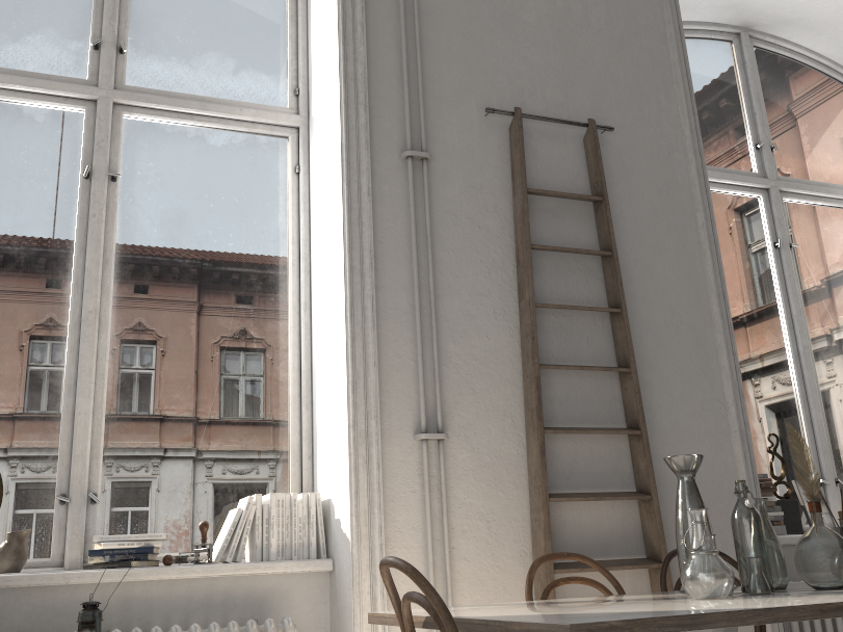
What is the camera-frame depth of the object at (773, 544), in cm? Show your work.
Opposite edges: (762, 498), (782, 590)
Actual size across the line of sight ≈ 27.2 cm
Size in the image = √((782 − 762)² + (590 − 498)²) = 94 px
Focal length ≈ 920 px
Depth = focal length × actual size / size in the image = 920 × 27.2 / 94 = 266.2 cm
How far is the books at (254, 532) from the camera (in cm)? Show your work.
Opposite edges: (255, 494), (254, 561)
Actual size across the line of sight ≈ 25.7 cm
Size in the image = √((255 − 254)² + (561 − 494)²) = 67 px
Depth = focal length × actual size / size in the image = 920 × 25.7 / 67 = 352.9 cm
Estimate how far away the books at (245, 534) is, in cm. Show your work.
Opposite edges: (252, 498), (237, 562)
Actual size across the line of sight ≈ 24.8 cm
Size in the image = √((252 − 237)² + (562 − 498)²) = 66 px
Depth = focal length × actual size / size in the image = 920 × 24.8 / 66 = 345.7 cm
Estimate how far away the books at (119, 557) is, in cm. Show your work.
Opposite edges: (87, 557), (158, 557)
Actual size across the line of sight ≈ 25.1 cm
Size in the image = 158 − 87 = 71 px
Depth = focal length × actual size / size in the image = 920 × 25.1 / 71 = 325.2 cm
